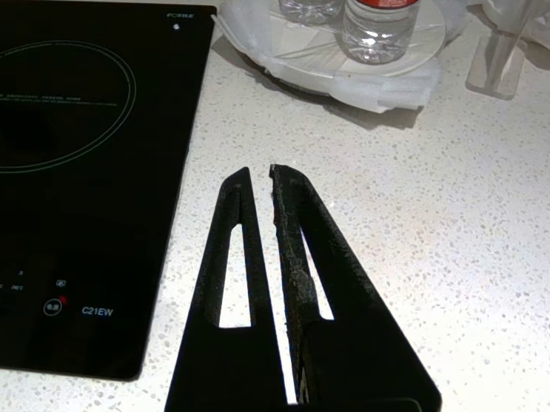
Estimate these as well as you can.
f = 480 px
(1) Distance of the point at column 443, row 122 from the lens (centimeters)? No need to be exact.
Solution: 44 centimeters
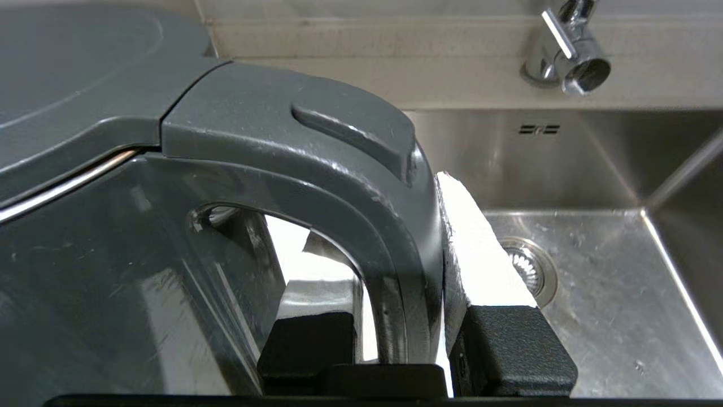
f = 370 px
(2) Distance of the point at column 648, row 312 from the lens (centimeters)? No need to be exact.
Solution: 49 centimeters
